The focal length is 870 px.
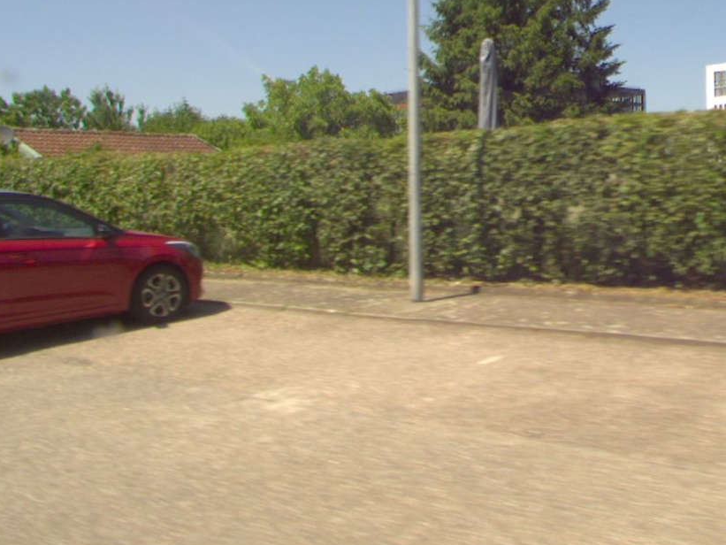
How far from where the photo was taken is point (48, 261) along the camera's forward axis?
9.08m

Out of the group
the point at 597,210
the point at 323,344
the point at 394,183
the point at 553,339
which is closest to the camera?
the point at 553,339

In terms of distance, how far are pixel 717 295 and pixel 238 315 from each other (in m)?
5.16

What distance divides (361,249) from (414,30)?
3390 millimetres

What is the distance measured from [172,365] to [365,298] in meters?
3.17

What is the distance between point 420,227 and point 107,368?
3534 mm

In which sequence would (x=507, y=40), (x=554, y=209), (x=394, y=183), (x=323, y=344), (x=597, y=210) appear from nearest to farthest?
1. (x=323, y=344)
2. (x=597, y=210)
3. (x=554, y=209)
4. (x=394, y=183)
5. (x=507, y=40)

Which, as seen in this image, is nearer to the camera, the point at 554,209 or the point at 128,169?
the point at 554,209

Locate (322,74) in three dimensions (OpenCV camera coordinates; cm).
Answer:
(-213, -1042, 4837)

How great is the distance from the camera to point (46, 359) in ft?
27.7

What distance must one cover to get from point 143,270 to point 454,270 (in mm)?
3665

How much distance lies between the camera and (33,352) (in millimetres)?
8828

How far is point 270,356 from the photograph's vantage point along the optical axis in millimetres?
7735

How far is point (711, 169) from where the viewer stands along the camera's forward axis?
325 inches

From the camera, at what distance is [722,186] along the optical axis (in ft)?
27.0

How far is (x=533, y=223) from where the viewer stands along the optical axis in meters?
10.0

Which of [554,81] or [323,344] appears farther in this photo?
[554,81]

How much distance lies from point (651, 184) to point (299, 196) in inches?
217

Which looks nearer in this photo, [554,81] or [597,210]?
[597,210]

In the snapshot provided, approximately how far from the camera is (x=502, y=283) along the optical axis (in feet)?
34.6

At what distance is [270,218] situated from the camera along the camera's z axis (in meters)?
13.3

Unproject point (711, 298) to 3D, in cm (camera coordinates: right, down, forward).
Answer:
(355, 28, 848)

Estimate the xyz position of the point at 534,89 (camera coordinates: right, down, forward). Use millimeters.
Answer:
(6124, -6323, 30528)
